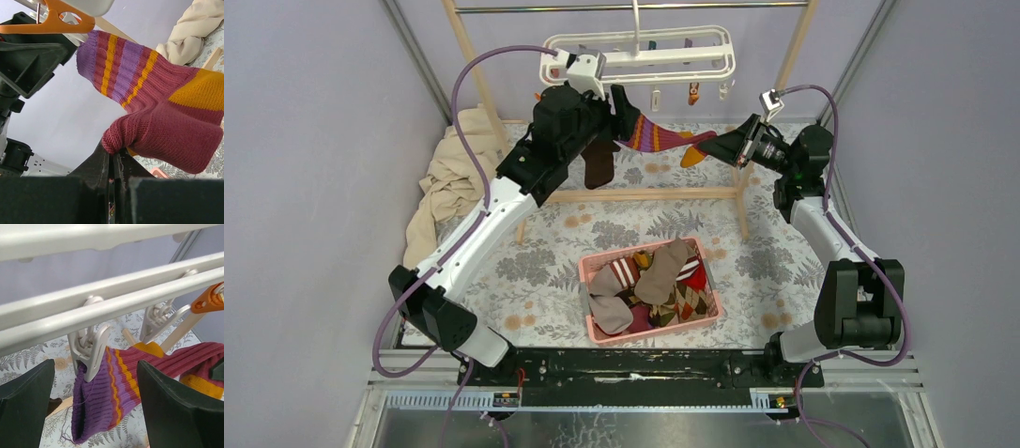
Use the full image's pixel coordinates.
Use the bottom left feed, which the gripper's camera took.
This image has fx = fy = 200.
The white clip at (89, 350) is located 2.0 centimetres from the end effector's fingertips.
